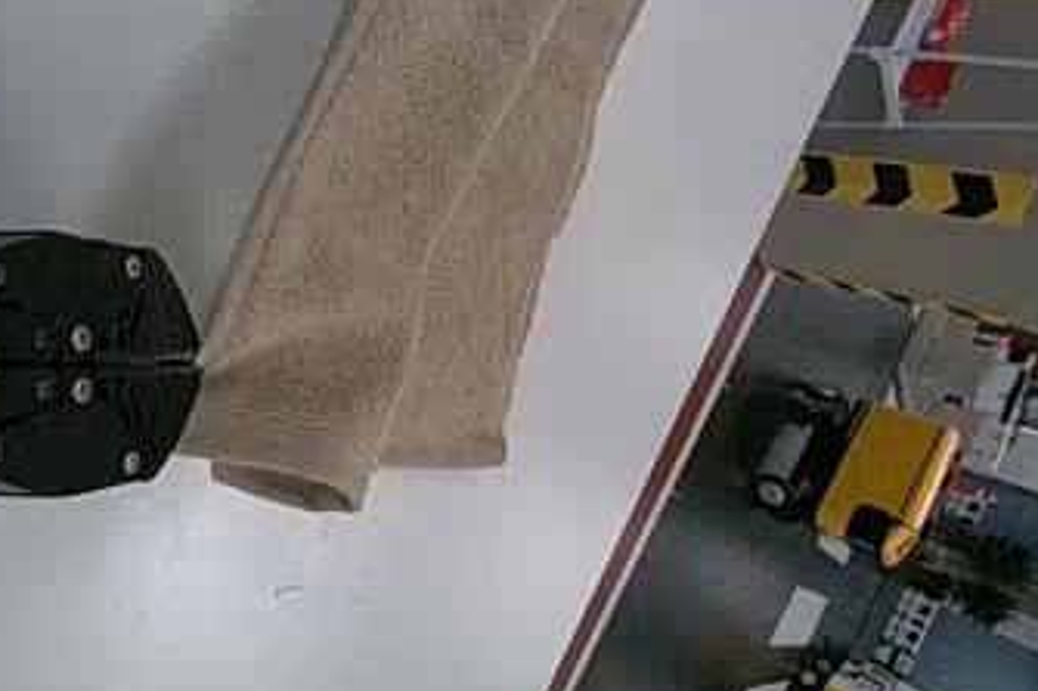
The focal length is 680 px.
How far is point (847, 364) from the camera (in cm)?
434.2
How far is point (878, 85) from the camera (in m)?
1.87
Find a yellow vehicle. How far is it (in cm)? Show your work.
Position in the image: (859, 463)
Edge pixels: (826, 532), (883, 408)
Span in the image = √((883 − 826)² + (532 − 408)²) = 136 px
Real span ≈ 70.2 cm
Depth = focal length × real span ÷ span in the image = 680 × 70.2 ÷ 136 = 351.0 cm
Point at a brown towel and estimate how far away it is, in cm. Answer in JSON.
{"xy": [522, 48], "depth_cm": 30.1}
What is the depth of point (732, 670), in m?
4.92
